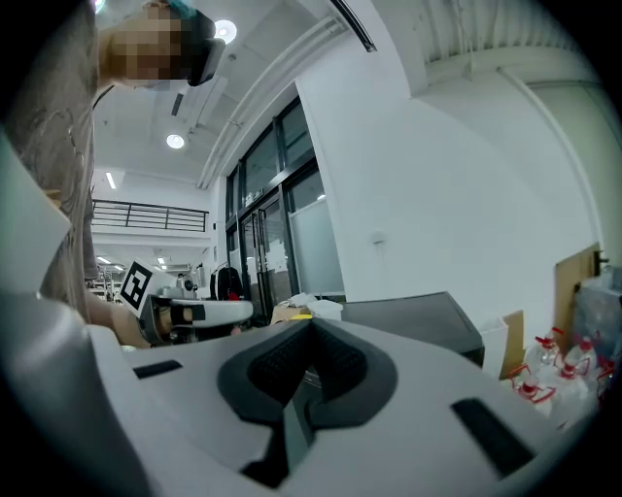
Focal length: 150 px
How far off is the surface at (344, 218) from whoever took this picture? 1272 mm
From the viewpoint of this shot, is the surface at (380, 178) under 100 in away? yes
